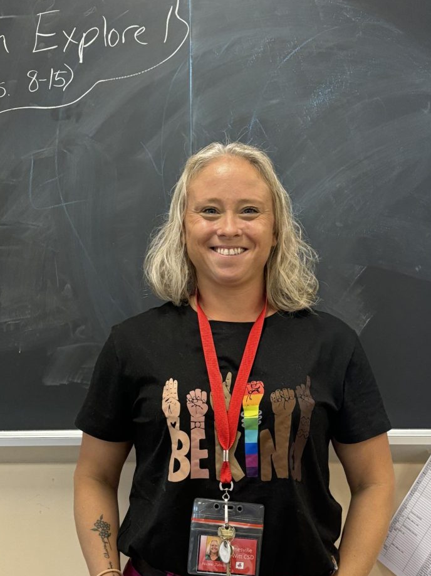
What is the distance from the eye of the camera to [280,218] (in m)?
1.50

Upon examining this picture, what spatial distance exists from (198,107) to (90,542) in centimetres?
110

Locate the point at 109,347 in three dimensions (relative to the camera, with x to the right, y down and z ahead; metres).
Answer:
(-0.23, 0.13, 1.44)

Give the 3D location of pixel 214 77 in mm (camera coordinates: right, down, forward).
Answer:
(-2, -556, 1712)

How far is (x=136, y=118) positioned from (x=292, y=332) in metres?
0.72

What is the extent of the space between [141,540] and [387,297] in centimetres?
88

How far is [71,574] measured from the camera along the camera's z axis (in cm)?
188

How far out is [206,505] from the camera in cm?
135

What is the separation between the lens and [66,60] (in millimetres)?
1708

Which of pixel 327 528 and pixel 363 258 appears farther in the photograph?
pixel 363 258

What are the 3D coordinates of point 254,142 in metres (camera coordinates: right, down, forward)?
(0.10, -0.38, 1.72)

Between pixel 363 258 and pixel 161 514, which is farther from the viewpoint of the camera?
pixel 363 258

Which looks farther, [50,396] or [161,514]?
[50,396]

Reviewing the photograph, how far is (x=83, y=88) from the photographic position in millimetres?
1713

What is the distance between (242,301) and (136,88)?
2.17 feet

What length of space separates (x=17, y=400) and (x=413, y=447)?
42.5 inches

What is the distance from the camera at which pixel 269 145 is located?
172 centimetres

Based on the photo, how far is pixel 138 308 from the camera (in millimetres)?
1747

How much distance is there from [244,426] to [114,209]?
700 millimetres

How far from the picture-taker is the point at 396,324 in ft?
5.72

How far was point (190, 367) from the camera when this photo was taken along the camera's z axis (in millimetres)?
1393
